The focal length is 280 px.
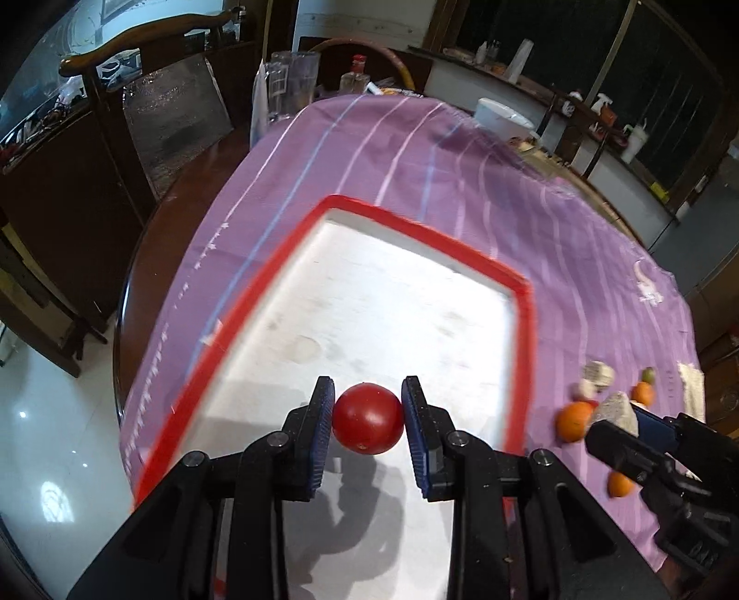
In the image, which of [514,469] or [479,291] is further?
[479,291]

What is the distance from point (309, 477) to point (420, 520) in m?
0.13

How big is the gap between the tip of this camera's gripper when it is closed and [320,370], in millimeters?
61

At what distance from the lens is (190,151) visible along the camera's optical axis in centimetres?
44.4

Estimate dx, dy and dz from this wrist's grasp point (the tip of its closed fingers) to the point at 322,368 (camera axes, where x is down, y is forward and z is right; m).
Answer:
(0.004, 0.054, -0.030)

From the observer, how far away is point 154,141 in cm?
34.8

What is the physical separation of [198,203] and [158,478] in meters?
0.30

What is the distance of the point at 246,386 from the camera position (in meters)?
0.17

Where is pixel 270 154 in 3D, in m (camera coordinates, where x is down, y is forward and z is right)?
(-0.160, 0.247, -0.100)

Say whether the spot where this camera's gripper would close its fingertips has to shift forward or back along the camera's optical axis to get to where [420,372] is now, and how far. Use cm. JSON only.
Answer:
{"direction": "forward", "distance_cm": 6.6}

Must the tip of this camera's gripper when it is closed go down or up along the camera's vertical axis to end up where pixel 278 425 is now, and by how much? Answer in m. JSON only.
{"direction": "down", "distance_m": 0.036}

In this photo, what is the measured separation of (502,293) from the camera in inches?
9.79

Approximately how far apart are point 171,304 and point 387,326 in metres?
0.17

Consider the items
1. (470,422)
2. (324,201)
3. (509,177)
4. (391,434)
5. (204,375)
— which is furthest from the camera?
(509,177)

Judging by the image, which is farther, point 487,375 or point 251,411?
point 487,375

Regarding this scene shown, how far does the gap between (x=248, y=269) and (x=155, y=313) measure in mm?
105

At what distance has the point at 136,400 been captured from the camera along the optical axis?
0.16 m

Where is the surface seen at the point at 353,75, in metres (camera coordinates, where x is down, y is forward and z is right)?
(-0.474, 0.426, -0.030)

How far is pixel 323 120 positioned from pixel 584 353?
0.39 meters

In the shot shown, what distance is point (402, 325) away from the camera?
0.699ft

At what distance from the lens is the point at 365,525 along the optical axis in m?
0.14

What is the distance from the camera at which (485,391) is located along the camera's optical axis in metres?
0.20

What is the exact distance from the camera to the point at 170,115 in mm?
336

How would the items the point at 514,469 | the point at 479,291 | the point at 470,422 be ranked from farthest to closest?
the point at 479,291 → the point at 470,422 → the point at 514,469

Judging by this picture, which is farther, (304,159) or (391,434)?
(304,159)

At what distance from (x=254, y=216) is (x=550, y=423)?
319 mm

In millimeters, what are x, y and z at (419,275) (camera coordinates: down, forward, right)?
(-30, 241, 45)
